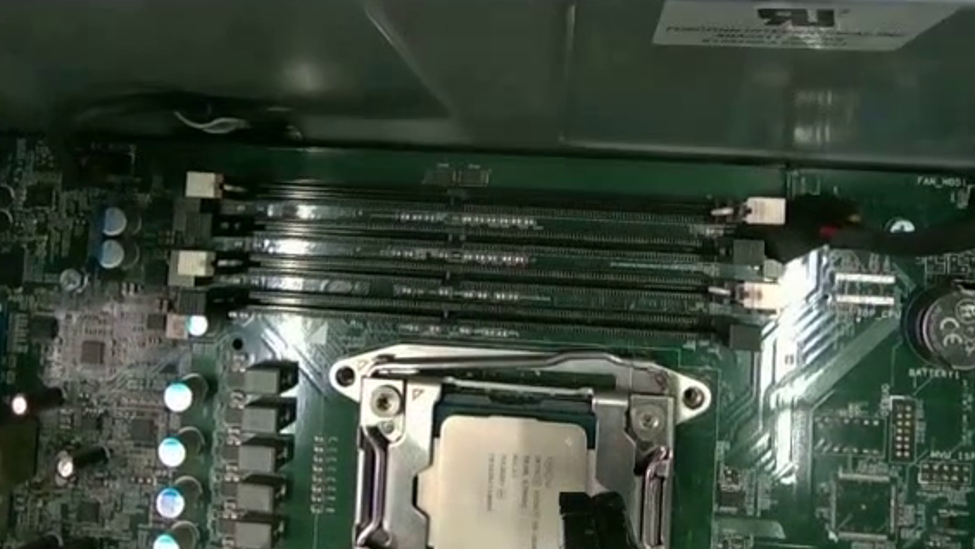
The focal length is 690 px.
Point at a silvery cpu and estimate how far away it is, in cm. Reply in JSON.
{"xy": [492, 489], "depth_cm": 17.7}
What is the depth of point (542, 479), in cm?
17.6
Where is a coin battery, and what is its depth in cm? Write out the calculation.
Position in the image: (958, 321)
Opposite edges: (955, 280), (955, 370)
Size in the image = 370 - 280 = 90 px
Real size ~ 2.3 cm
Depth = focal length * real size / size in the image = 690 * 2.3 / 90 = 17.6 cm
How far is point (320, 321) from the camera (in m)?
0.190
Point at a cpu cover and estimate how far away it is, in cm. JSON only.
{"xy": [518, 385], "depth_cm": 18.0}
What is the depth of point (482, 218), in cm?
18.6
